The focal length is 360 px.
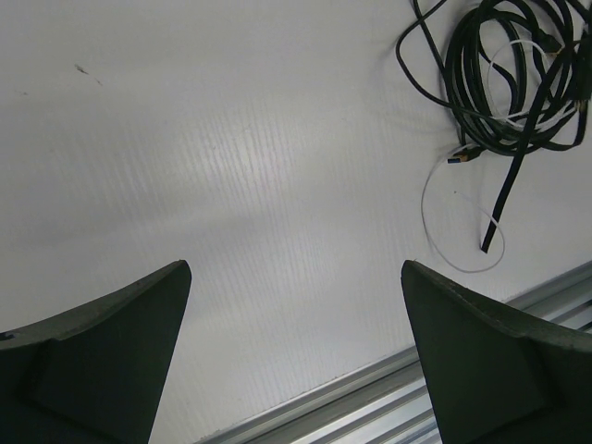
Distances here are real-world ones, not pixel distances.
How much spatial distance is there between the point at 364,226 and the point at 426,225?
0.064 m

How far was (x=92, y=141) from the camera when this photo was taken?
0.219 meters

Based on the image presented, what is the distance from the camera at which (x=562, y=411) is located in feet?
0.199

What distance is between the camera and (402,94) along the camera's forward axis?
291 millimetres

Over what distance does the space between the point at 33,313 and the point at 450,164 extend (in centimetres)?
33.2

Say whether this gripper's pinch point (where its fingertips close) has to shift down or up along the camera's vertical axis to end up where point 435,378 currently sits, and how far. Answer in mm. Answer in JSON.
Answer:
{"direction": "down", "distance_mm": 31}

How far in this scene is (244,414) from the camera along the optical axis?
0.286m

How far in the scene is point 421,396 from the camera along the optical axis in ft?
1.154

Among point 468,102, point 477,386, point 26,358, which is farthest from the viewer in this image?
point 468,102

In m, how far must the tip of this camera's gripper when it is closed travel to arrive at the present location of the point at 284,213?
0.125

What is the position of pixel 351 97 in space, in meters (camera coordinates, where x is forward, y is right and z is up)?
(0.276, 0.041, 0.099)

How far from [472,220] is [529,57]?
160mm

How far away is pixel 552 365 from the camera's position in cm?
6.1

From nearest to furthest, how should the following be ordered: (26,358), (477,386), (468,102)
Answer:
(26,358) → (477,386) → (468,102)

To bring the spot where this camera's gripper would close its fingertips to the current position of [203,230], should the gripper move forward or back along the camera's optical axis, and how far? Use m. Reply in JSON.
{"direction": "forward", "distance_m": 0.102}

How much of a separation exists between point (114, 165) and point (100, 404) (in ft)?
0.578

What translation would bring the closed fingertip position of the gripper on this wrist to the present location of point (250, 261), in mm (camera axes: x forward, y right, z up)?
(118, -34, -7)

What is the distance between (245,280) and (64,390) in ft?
0.648

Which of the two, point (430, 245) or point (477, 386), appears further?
point (430, 245)

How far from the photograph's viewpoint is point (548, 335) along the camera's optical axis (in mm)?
74

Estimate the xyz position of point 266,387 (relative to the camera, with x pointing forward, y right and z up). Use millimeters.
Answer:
(290, -25, -128)

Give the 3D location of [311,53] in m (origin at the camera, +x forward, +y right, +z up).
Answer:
(0.259, 0.009, 0.125)

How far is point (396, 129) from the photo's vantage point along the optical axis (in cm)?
29.4

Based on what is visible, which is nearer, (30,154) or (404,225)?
(30,154)

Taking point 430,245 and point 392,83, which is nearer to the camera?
point 392,83

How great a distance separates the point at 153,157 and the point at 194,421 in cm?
19.6

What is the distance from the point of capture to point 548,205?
0.376 meters
